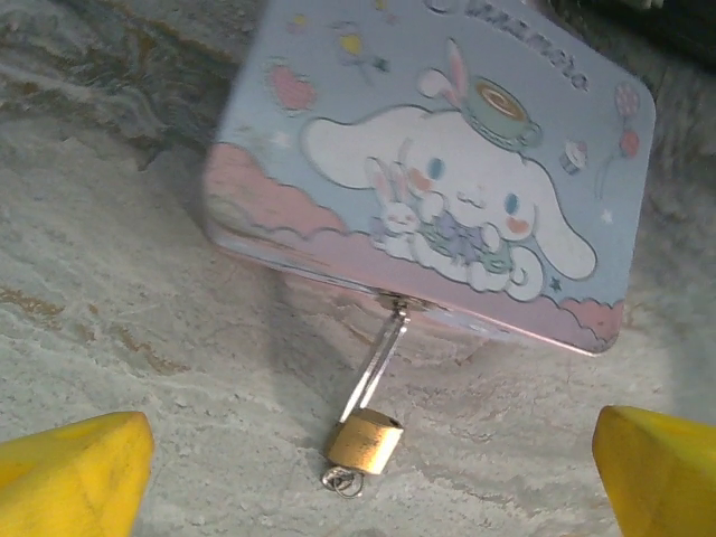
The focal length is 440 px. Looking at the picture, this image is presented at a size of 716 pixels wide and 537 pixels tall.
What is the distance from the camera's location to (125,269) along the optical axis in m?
0.185

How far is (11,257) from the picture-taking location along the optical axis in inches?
6.72

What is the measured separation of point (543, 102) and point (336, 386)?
0.512 feet

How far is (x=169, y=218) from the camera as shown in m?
0.193

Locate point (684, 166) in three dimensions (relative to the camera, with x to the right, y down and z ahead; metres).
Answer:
(0.238, -0.077, 0.322)

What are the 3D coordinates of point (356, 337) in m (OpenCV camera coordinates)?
(-0.004, 0.034, 0.220)

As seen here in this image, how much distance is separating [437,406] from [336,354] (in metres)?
0.064

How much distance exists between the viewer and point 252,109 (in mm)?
134

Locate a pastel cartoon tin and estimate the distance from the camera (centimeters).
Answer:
(448,168), 15.9 centimeters

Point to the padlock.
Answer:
(365, 440)

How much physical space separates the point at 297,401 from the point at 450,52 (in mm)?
162

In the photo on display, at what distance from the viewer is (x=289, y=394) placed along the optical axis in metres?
0.206

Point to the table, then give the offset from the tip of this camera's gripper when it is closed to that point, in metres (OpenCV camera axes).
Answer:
(135, 302), offset (-0.098, -0.021, 0.092)

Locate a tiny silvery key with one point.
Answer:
(344,479)

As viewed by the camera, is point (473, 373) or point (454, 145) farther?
point (473, 373)

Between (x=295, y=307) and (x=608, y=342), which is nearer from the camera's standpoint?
(x=608, y=342)

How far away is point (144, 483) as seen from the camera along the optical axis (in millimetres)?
93

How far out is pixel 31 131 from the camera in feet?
0.579

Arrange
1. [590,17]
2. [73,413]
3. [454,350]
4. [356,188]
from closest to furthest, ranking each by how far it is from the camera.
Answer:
1. [356,188]
2. [73,413]
3. [454,350]
4. [590,17]

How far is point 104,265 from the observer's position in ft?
0.597

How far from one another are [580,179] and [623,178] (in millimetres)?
26
